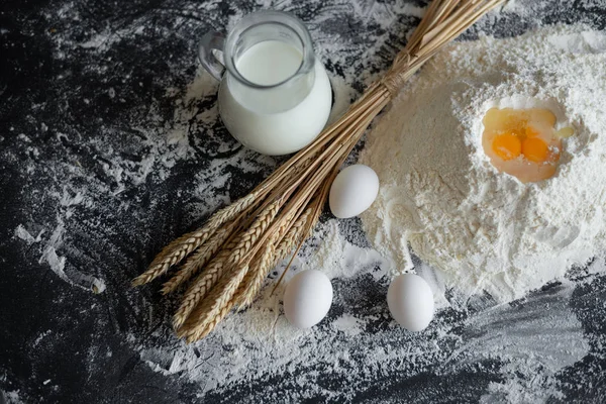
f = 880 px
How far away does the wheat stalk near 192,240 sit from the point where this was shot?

The wheat stalk near 192,240 is at a depth of 82.7 cm.

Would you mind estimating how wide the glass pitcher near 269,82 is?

To fit around the glass pitcher near 269,82, the fingers should spread 12.7 cm.

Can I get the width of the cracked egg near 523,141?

The cracked egg near 523,141 is roughly 7.8 cm across.

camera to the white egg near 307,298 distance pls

The white egg near 307,298 sits 81.8 cm from the camera.

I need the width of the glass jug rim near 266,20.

The glass jug rim near 266,20 measures 7.6 cm across.

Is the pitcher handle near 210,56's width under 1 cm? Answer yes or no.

No

